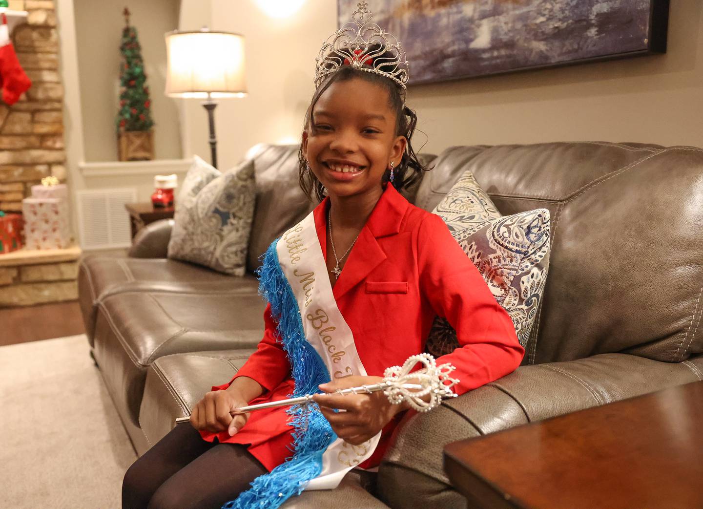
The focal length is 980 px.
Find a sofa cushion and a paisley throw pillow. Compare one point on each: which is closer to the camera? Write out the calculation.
Sofa cushion: at (148, 280), depth ~ 285.0 cm
Paisley throw pillow: at (505, 270), depth ~ 185.0 cm
Comparison: 185.0 < 285.0
Closer to the camera: paisley throw pillow
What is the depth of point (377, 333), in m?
1.750
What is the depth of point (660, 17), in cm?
212.9
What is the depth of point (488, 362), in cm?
164.7
